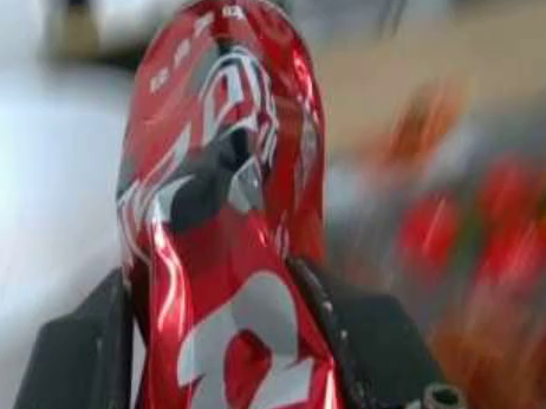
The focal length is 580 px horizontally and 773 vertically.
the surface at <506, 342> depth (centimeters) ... 29.3
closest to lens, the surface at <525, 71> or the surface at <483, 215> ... surface at <483, 215>
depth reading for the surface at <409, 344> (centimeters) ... 9.9
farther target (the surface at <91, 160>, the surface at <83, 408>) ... surface at <91, 160>
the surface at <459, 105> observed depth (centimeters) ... 58.5
